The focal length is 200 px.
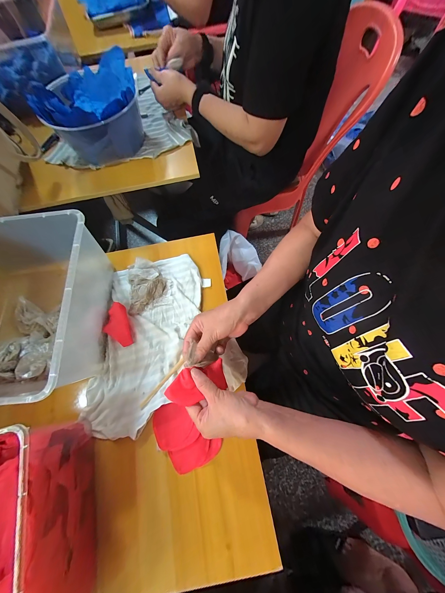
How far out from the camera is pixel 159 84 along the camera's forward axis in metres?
0.51

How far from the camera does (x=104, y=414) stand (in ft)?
1.21

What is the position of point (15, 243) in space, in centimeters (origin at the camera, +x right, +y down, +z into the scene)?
(-41.7, -10.7, 40.2)

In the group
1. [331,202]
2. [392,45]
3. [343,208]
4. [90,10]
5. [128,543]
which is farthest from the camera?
[90,10]

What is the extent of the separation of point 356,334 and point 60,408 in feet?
1.68

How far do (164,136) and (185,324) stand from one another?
0.52 metres

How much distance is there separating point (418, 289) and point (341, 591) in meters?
1.01

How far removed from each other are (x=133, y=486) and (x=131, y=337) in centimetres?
26.5

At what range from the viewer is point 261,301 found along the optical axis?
13.16 inches

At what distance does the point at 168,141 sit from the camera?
21.02 inches

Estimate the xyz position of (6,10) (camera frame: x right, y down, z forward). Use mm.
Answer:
(-842, -1116, 778)

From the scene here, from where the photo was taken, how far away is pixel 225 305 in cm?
32.9

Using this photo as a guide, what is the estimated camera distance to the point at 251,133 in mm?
495

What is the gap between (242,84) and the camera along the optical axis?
472mm

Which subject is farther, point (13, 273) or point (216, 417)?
point (13, 273)

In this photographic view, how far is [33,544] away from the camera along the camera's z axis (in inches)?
8.77

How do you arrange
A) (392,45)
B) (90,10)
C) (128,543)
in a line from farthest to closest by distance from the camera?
1. (90,10)
2. (392,45)
3. (128,543)

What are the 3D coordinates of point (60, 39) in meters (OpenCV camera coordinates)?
(-0.614, -0.979, 0.759)

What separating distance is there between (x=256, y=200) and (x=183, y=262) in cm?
40.8

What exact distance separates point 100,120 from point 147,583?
81.1 cm

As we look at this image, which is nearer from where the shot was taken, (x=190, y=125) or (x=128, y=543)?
(x=128, y=543)

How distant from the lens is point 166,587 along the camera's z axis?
0.29m

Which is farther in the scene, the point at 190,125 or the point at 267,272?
the point at 190,125
